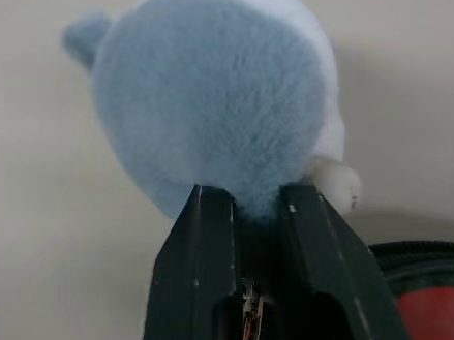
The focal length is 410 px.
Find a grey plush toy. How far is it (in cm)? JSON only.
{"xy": [218, 86], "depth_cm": 8.0}
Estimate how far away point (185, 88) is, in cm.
8.2
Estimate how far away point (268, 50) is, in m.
0.079
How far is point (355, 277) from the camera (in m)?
0.063
